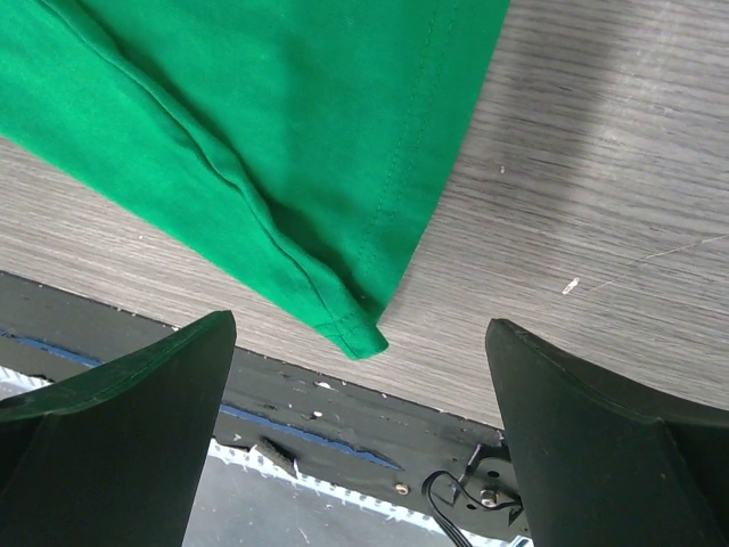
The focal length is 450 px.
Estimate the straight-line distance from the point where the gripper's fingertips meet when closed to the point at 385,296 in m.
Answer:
0.04

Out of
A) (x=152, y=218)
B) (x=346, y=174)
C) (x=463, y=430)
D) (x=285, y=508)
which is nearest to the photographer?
(x=346, y=174)

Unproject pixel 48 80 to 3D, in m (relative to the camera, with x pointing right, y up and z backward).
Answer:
(-0.122, 0.074, -0.170)

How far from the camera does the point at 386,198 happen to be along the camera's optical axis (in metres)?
0.16

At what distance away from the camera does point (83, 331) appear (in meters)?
0.28

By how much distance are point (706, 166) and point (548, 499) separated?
10.8 centimetres

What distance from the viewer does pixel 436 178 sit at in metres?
0.15

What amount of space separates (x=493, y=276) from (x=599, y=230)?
0.04 meters

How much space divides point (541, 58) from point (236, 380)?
0.23 m

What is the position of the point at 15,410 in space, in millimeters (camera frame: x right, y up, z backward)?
(-52, -20, -65)

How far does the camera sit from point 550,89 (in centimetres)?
13.1

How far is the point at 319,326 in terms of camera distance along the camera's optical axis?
0.19m

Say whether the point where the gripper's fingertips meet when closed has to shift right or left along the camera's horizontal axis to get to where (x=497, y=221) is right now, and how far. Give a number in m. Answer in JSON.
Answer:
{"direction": "right", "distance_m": 0.050}

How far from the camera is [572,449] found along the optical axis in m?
0.09

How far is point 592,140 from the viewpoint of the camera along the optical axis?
0.14 metres

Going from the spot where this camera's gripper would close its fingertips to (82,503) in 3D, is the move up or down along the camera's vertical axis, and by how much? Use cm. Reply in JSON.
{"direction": "down", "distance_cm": 2.0}

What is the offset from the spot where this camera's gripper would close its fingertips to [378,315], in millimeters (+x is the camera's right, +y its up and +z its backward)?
(8, 0, -43)

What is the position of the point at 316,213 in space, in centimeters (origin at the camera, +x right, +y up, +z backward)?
(-2.0, 2.3, -17.4)

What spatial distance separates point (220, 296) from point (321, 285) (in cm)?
7.3

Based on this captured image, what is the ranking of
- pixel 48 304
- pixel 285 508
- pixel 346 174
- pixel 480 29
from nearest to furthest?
pixel 480 29
pixel 346 174
pixel 48 304
pixel 285 508

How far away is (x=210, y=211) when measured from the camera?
0.19 m

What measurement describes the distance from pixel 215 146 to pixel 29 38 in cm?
7.6

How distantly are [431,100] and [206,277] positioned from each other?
13.9 centimetres

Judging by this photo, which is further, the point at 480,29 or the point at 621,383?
the point at 480,29

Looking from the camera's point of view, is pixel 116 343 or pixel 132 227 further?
pixel 116 343

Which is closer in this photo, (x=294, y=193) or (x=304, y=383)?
(x=294, y=193)

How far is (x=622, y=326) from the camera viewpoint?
0.17 m
